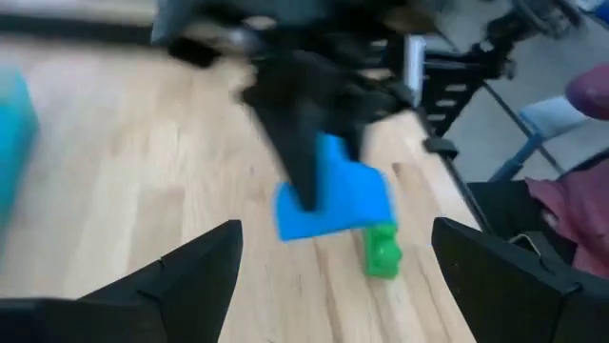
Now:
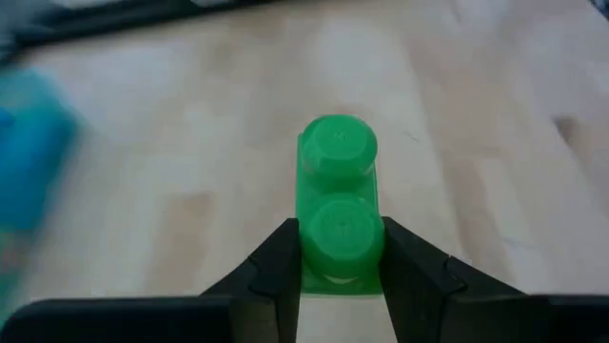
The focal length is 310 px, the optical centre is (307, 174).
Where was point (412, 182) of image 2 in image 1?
hidden
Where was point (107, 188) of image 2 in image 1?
[91, 177]
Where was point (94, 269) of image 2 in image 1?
[92, 237]
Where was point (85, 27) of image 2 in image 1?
[36, 31]
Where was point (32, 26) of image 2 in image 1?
out of view
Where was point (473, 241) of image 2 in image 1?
hidden
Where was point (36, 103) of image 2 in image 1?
[17, 97]
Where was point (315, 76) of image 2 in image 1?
hidden
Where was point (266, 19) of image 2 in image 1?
[219, 69]
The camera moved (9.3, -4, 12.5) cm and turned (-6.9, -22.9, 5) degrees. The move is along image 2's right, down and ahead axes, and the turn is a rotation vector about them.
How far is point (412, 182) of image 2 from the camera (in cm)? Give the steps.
In image 1: hidden, so can't triangulate
Estimated depth ≈ 23.1 cm
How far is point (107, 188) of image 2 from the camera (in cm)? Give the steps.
In image 1: (91, 177)
Lens distortion: small
With the camera's turn undone = (91, 177) rotated by (6.9, 22.9, -5) degrees = (240, 153)
Shift in x = 240 - 107 = 133 px
Pixels from centre = 240 - 307 = -67 px
Depth = (focal length · move right - pixels from centre · move ahead) / shift = (310 · 9.3 - (-67) · 12.5) / 133 = (2883 - (-837.5)) / 133 = 3720.5 / 133 = 28.0 cm
